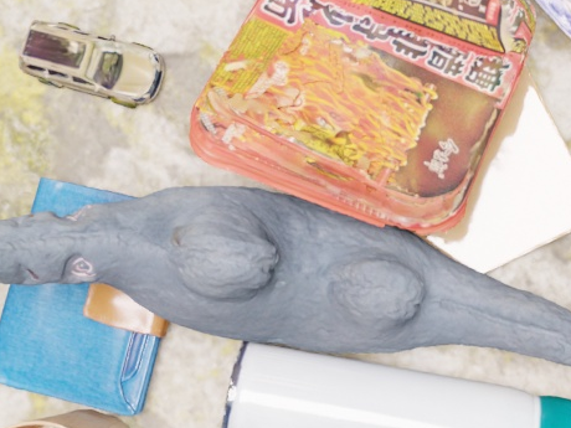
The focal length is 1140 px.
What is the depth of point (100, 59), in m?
0.718
